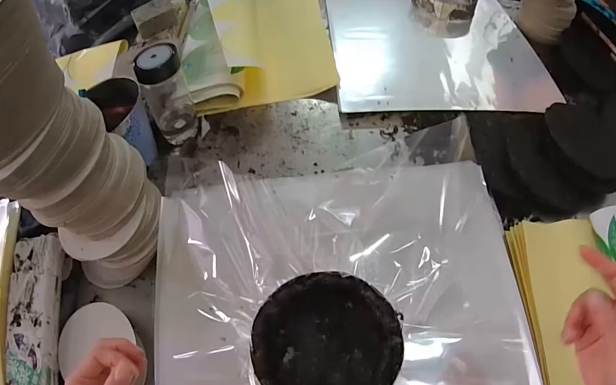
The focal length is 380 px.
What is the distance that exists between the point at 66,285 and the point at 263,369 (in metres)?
0.406

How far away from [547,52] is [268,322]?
88.1cm

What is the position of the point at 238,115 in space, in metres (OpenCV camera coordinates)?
(-0.134, -0.147, 0.703)

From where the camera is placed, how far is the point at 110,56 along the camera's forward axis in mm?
726

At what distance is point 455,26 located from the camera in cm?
84.8

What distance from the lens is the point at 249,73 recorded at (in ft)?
2.362

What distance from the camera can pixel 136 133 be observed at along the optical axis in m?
0.581

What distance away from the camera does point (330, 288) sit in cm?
43.7

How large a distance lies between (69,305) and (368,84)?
0.663m

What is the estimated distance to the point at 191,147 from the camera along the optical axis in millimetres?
677

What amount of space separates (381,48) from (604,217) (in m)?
0.574

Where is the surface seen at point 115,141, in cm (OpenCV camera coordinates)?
(-26.1, -7.3, 46.2)

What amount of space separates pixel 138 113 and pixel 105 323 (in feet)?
1.099

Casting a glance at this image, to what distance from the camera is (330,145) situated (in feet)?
2.139

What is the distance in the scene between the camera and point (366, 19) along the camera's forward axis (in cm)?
85.8

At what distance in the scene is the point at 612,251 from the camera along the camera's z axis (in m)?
0.466

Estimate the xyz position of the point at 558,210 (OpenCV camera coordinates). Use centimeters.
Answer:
(43.5, 2.4, 55.5)

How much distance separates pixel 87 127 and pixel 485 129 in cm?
62.6
